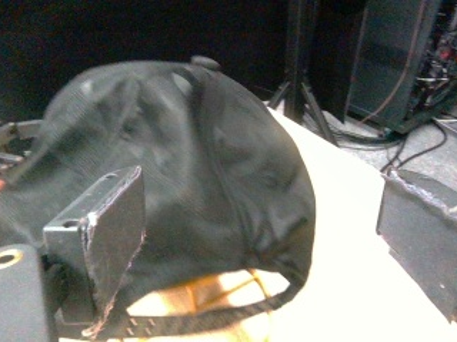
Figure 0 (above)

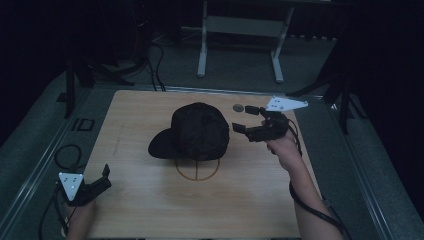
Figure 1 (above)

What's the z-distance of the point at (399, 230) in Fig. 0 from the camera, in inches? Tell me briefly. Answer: Approximately 3.4 inches.
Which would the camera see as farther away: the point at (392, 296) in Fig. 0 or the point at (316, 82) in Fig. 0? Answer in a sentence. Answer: The point at (316, 82) in Fig. 0 is further.
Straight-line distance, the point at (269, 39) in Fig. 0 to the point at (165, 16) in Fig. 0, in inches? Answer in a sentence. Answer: It comes to 21.8 inches.
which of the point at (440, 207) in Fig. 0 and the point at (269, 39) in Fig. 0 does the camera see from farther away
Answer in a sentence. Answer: I think the point at (269, 39) in Fig. 0.
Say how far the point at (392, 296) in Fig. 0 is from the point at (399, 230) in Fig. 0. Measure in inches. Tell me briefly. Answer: approx 11.7 inches
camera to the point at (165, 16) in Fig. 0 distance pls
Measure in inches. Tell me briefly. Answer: About 44.4 inches from the camera.
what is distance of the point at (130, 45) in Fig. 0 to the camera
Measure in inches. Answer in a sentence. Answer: That's 43.3 inches.
